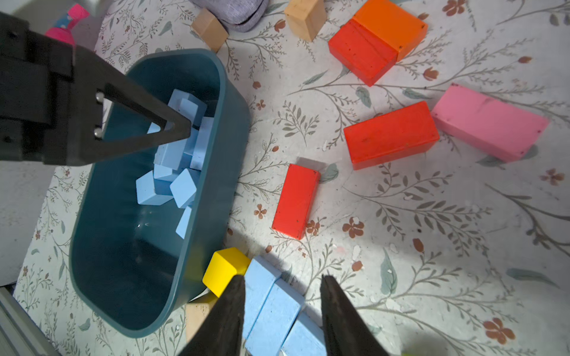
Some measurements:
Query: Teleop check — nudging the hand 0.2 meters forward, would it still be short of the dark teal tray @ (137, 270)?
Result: No.
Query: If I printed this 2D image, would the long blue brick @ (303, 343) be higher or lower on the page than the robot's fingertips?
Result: Lower.
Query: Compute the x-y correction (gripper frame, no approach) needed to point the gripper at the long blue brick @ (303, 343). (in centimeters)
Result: 1.6 centimeters right and 9.8 centimeters down.
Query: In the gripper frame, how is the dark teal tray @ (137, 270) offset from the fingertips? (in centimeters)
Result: 17.4 centimeters left, 11.3 centimeters down and 10.0 centimeters forward.
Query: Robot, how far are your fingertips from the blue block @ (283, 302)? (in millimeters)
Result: 93 millimeters.
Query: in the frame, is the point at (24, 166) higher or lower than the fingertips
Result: Higher.
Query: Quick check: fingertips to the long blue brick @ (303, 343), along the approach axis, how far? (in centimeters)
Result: 2.5 centimeters.
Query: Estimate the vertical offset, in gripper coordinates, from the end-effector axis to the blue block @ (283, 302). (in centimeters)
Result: 8.1 centimeters down.
